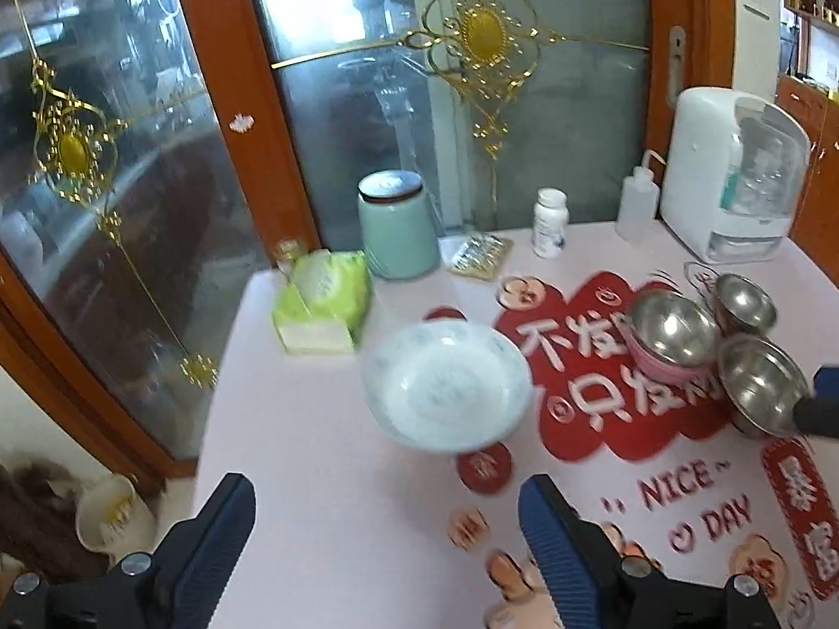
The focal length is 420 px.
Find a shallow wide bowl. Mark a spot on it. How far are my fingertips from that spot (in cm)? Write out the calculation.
Where the fingertips would meet: at (381, 481), depth ~ 13.1 cm
Shallow wide bowl: at (447, 387), depth ~ 45.7 cm
Forward = object depth - fingertip depth = 45.7 - 13.1 = 32.6 cm
Right of the fingertips ~ 7.1 cm
Down from the fingertips ~ -1.7 cm
Straight-line distance = sqrt(forward**2 + right**2 + down**2) = sqrt(32.6**2 + 7.1**2 + (-1.7)**2) = 33.4 cm
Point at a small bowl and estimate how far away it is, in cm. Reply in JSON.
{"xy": [739, 292], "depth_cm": 42.5}
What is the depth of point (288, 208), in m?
0.60
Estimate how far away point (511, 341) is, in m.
0.49
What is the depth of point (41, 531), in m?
0.83
